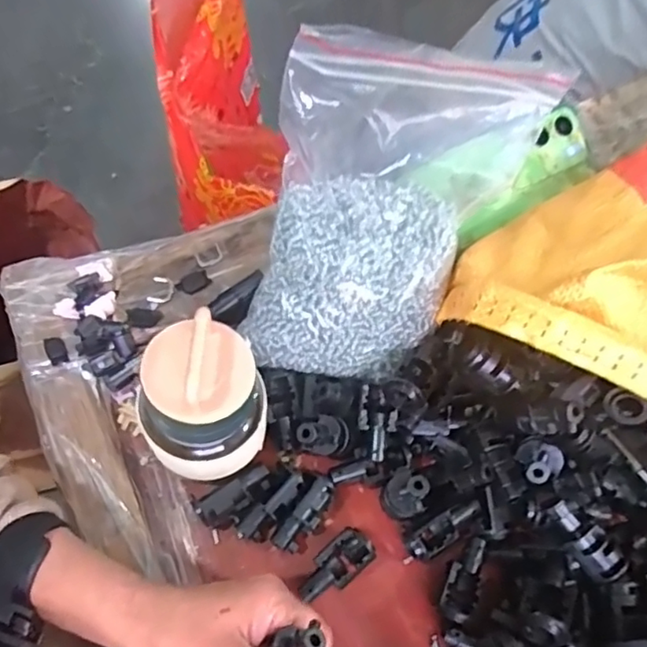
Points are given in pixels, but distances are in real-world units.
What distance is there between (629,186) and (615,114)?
4.88 inches

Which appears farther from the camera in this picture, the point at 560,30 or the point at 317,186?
the point at 560,30

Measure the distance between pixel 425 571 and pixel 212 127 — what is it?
0.472 meters

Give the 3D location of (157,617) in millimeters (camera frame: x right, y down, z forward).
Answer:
(-81, 145, 273)

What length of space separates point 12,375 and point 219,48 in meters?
0.423

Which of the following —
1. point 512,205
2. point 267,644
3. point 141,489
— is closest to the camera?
point 267,644

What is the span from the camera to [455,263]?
1.303ft

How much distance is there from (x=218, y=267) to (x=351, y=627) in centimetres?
26.0

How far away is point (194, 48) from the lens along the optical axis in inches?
25.42

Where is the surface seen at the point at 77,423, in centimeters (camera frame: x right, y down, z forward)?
(-17.0, 6.8, 39.1)

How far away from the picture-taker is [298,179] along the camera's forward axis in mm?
382

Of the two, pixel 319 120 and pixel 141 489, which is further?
pixel 141 489

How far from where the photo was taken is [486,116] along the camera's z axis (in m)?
0.386

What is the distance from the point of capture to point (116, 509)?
362 millimetres

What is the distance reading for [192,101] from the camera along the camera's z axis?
2.246 feet

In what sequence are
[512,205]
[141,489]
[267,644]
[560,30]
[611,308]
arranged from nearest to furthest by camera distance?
[267,644] → [611,308] → [141,489] → [512,205] → [560,30]

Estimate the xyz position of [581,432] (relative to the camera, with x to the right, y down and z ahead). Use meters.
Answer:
(0.151, 0.066, 0.370)

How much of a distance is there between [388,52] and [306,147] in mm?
62

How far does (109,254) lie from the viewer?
0.441m

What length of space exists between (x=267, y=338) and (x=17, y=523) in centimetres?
18.6

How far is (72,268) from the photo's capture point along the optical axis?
43.5cm

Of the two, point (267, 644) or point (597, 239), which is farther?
point (597, 239)

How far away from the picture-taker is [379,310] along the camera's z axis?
14.46 inches
